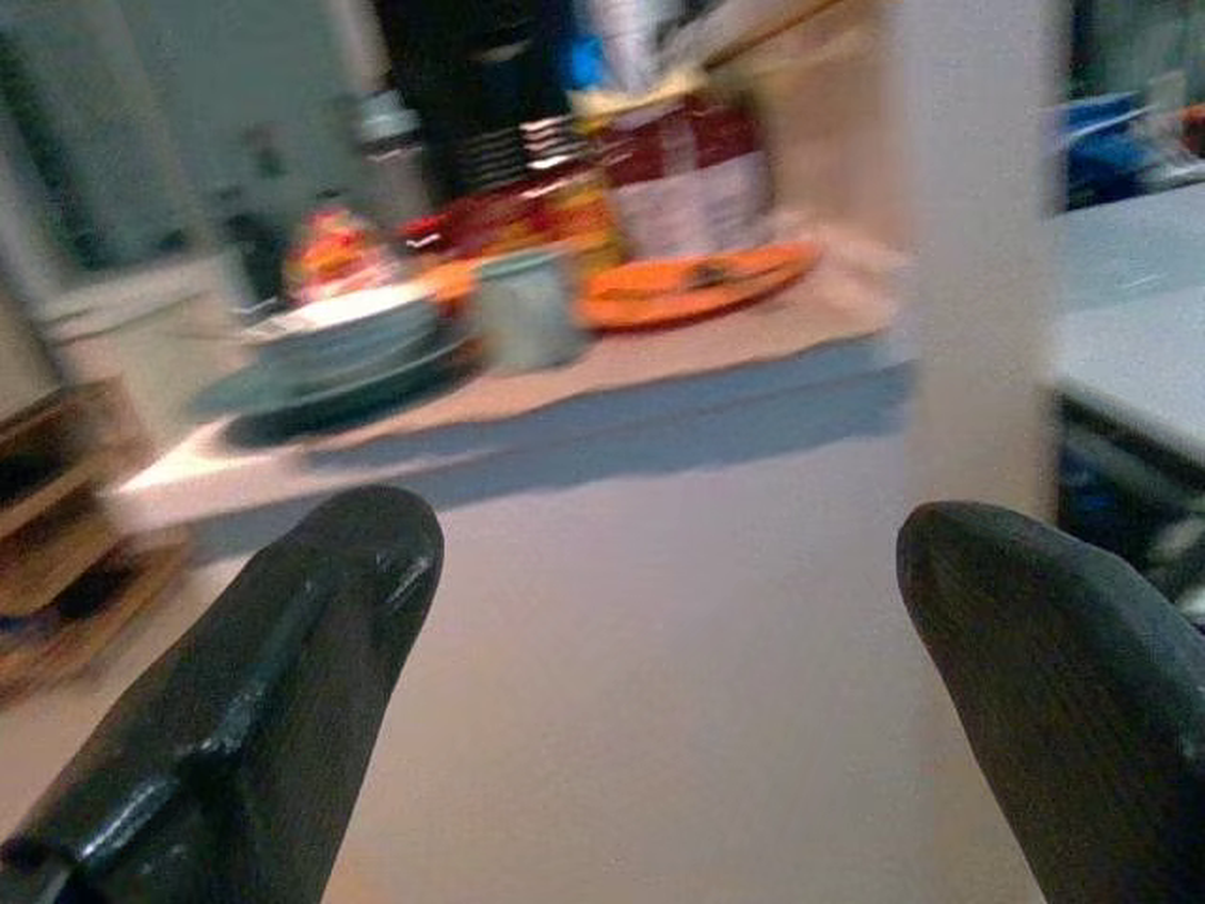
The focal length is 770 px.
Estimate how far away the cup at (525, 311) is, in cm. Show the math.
True size ≈ 7.5 cm
Edges: (475, 321), (573, 302)
Apparent size = sqrt((573 - 475)^2 + (321 - 302)^2) = 100 px
Distance from the camera = focal length * true size / apparent size = 770 * 7.5 / 100 = 57.8 cm
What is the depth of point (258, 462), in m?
0.536
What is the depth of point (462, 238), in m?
0.847
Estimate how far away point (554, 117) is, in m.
0.949
